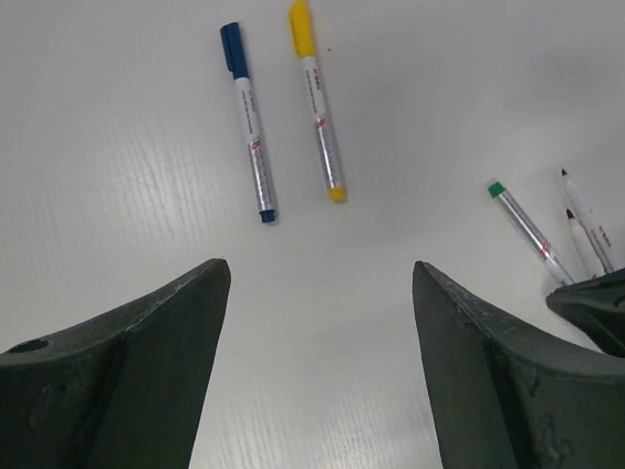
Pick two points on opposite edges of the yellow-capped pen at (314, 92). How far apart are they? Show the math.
True size ≈ 14.1 cm
Edges: (296, 2), (337, 201)
Size in the image = √((337 − 296)² + (201 − 2)²) = 203 px
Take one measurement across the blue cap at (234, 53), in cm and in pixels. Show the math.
True size ≈ 3.8 cm
Edges: (228, 24), (239, 77)
Size in the image = √((239 − 228)² + (77 − 24)²) = 54 px
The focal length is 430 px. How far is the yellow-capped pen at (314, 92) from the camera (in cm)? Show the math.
Depth = focal length × true size / size in the image = 430 × 14.1 / 203 = 29.9 cm
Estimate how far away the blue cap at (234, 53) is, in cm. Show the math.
Depth = focal length × true size / size in the image = 430 × 3.8 / 54 = 30.3 cm
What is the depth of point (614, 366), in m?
0.062
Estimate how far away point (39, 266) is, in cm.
28.7
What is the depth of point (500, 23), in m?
0.302
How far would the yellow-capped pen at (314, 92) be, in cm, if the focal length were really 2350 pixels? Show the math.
Depth = focal length × true size / size in the image = 2350 × 14.1 / 203 = 163.2 cm
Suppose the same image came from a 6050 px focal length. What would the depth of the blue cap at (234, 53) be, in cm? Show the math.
Depth = focal length × true size / size in the image = 6050 × 3.8 / 54 = 425.7 cm
